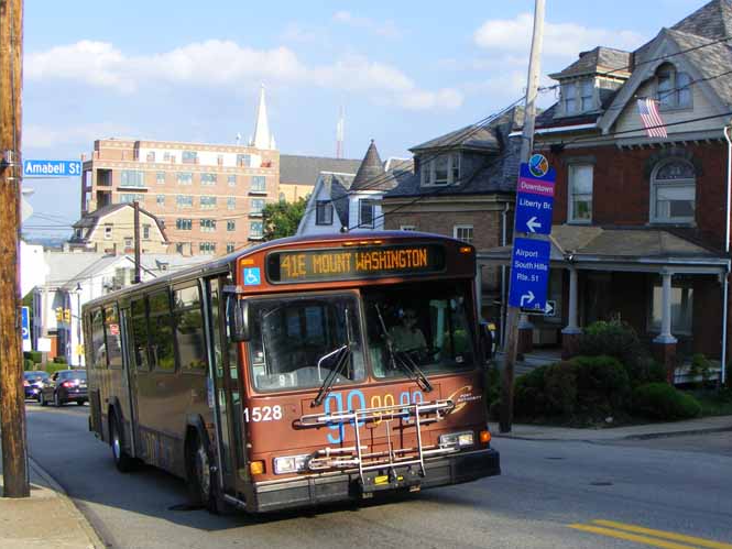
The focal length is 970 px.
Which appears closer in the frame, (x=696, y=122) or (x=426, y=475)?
(x=426, y=475)

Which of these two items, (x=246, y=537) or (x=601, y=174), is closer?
(x=246, y=537)

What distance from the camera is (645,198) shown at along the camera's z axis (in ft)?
95.3

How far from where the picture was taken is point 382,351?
30.8 ft

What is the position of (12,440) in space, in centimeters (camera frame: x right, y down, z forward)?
(-427, 201, 1172)

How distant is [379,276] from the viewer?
9491 millimetres

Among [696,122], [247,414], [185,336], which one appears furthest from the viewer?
[696,122]

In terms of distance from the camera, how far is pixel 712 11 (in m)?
32.0

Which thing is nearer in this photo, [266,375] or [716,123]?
[266,375]

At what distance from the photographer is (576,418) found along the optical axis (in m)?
22.3

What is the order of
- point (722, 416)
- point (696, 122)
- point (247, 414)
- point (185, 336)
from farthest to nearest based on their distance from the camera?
point (696, 122) > point (722, 416) > point (185, 336) > point (247, 414)

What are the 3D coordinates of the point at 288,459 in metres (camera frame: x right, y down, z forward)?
(-0.71, 1.71, 8.93)

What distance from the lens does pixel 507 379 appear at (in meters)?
20.6

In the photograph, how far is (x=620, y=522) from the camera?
9.06 meters

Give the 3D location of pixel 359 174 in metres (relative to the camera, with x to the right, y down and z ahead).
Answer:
(-0.35, -5.26, 50.76)

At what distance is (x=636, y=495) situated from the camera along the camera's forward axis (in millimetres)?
10706

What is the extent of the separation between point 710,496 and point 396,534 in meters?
3.83

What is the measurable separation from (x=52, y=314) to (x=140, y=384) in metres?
67.6

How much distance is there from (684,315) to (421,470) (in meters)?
21.0

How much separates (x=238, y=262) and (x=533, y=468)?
639 cm

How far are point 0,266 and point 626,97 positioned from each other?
71.7 feet

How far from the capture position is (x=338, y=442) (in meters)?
9.07

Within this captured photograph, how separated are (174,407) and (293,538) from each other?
3080 millimetres
